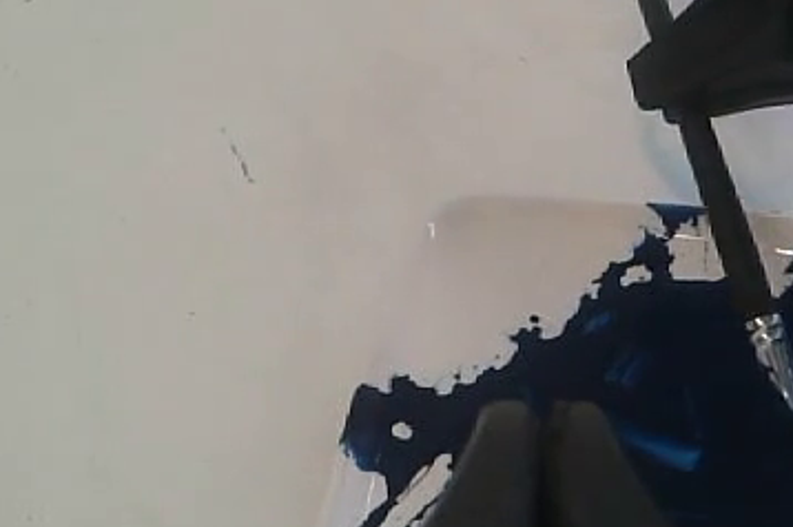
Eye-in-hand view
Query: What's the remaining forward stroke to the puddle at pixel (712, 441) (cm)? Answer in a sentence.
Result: Measured along the approach axis, the fingertips are short of the puddle at pixel (712, 441) by 25.7 cm.
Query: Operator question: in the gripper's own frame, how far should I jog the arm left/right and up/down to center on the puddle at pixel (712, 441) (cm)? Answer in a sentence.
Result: Aligning the claw with the puddle at pixel (712, 441) in the gripper's frame takes 6.8 cm right and 16.4 cm down.
